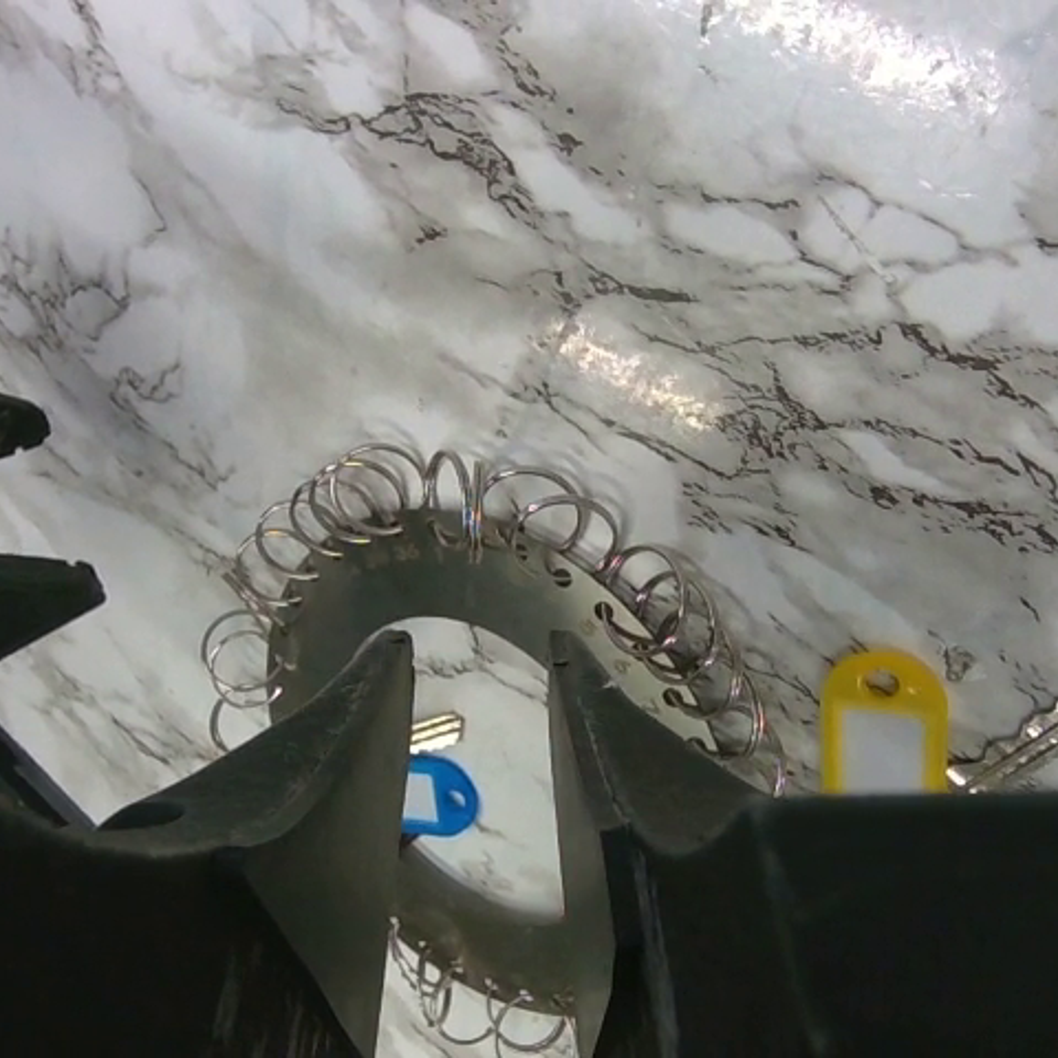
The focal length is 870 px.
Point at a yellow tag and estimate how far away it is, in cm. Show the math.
Pixel: (882, 699)
Edge pixels: (821, 721), (946, 721)
Apparent size = 946 - 821 = 125 px
True size ≈ 2.2 cm
Depth = focal length · true size / apparent size = 870 · 2.2 / 125 = 15.3 cm
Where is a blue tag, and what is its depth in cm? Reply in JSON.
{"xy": [455, 794], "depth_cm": 23.1}
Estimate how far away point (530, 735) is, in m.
0.213
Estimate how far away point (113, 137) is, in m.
0.220
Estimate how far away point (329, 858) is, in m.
0.082
